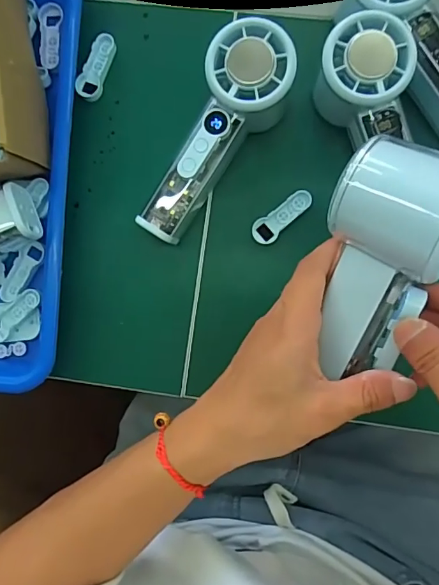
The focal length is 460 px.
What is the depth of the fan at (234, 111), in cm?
31.6
